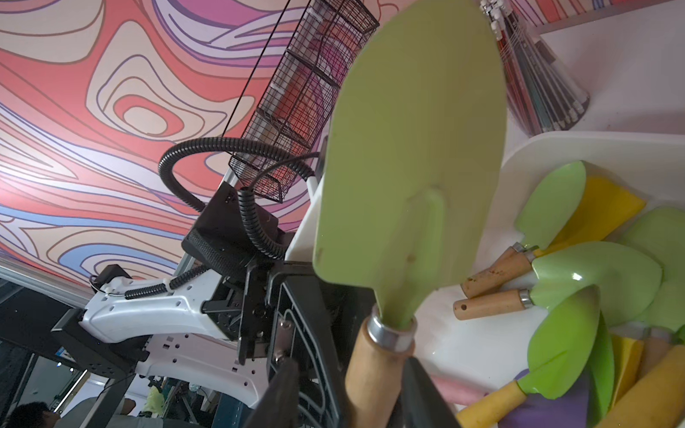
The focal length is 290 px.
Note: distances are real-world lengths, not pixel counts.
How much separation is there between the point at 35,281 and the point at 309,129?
67.4 centimetres

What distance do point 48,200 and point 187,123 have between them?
0.321 metres

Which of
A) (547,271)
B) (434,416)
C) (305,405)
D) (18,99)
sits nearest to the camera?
(434,416)

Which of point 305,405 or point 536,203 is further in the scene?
point 536,203

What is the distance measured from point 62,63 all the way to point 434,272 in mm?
745

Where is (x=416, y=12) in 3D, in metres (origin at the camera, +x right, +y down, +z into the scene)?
(0.021, -0.053, 0.079)

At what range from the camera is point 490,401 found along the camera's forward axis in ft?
0.949

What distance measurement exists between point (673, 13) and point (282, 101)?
0.599m

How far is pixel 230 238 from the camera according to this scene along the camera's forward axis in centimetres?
25.0

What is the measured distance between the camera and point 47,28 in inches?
20.27

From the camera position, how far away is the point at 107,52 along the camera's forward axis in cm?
54.4

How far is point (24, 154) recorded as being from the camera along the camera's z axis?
0.577 metres

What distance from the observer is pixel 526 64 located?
34.2 centimetres

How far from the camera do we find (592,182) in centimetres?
30.1

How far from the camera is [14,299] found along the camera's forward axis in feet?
2.115

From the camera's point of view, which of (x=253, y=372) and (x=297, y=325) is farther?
(x=253, y=372)

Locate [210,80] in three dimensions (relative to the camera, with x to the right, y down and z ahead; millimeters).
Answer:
(-269, -254, 593)

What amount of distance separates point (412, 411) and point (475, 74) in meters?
0.094

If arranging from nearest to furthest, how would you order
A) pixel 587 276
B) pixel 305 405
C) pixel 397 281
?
pixel 397 281, pixel 305 405, pixel 587 276

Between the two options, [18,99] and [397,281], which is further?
[18,99]

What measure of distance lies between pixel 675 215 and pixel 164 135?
775mm

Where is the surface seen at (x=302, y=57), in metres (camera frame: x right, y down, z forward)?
(-0.080, -0.296, 0.582)

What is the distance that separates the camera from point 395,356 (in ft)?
0.394
